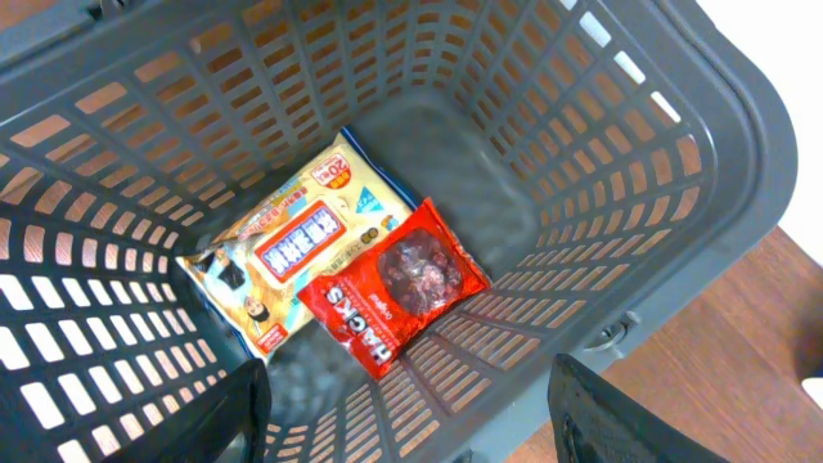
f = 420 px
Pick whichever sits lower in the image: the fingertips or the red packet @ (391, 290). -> In the image, the fingertips appear lower than the red packet @ (391, 290).
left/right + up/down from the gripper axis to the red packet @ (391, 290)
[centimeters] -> The gripper should go 1.9 cm to the left and 15.8 cm down.
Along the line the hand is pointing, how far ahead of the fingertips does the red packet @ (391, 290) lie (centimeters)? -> 27.1 cm more.
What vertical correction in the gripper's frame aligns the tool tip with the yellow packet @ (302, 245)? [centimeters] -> Shift 12.0 cm down.
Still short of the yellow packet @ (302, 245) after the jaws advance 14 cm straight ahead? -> yep
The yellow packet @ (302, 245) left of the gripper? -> yep
